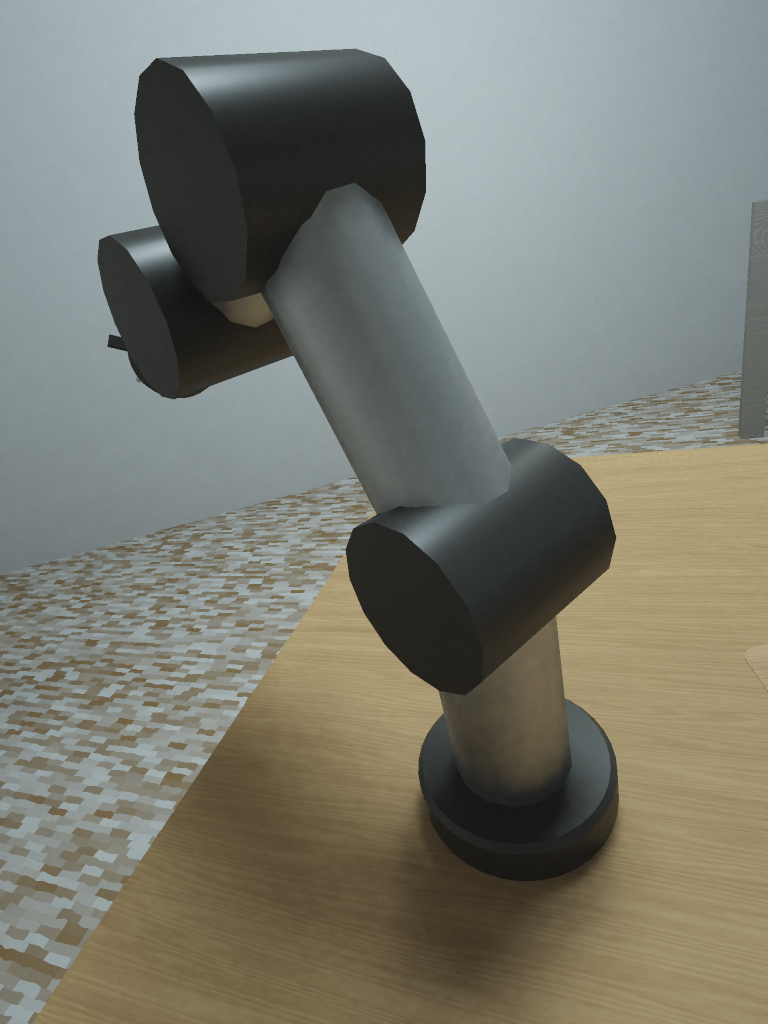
Query: how far the spot at pixel (67, 839) from the spot at pixel (401, 305)
A: 4.3 feet B: 6.1 feet C: 12.0 feet D: 8.6 feet
Result: B: 6.1 feet
Query: Could you work out the distance between the spot at pixel (99, 568) and the spot at pixel (567, 685)?
A: 5.1 feet B: 14.2 feet C: 7.2 feet D: 10.1 feet
Result: D: 10.1 feet
Query: please estimate depth for the spot at pixel (67, 839)
A: 11.3 feet B: 5.2 feet C: 24.6 feet D: 53.7 feet
Result: B: 5.2 feet
Query: how about the spot at pixel (401, 305), is it farther than 0.46 feet from the camera
A: Yes B: No
Result: A: Yes
Query: Quick check: how far is the spot at pixel (52, 531) from the spot at pixel (537, 616)?
A: 18.7 feet B: 4.4 feet C: 11.6 feet D: 7.2 feet
Result: C: 11.6 feet
Query: Quick one: depth of the spot at pixel (537, 616)?
A: 1.9 feet B: 0.9 feet
Result: B: 0.9 feet
Query: Depth check: which is nearer the camera, the spot at pixel (52, 531) or the spot at pixel (567, 685)?
A: the spot at pixel (567, 685) B: the spot at pixel (52, 531)
Result: A: the spot at pixel (567, 685)
